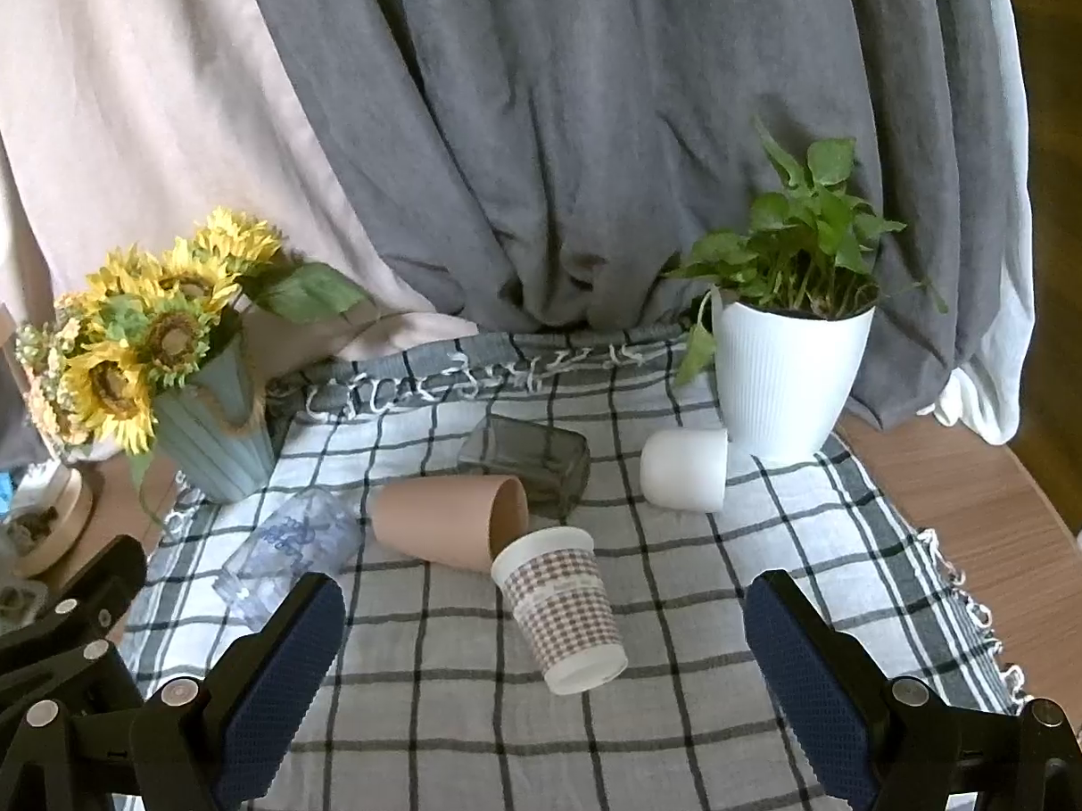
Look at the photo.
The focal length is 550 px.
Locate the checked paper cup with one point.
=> x=566, y=615
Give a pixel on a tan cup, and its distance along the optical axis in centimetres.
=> x=450, y=521, 37.8cm
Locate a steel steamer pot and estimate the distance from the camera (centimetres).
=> There isn't a steel steamer pot in this view.
